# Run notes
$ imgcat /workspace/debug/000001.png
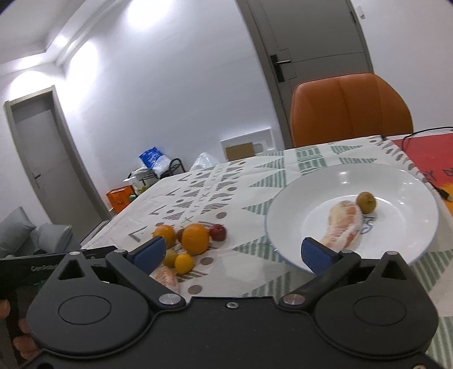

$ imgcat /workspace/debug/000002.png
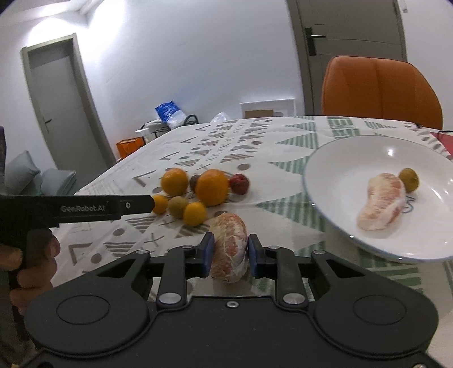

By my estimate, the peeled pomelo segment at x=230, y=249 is 0.12 meters from the camera.
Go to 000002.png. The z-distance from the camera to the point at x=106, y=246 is 0.22 meters.
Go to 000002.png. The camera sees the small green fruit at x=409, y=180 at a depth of 0.17 meters.
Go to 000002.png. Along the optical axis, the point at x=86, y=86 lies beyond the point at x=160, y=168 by 1.61 meters.
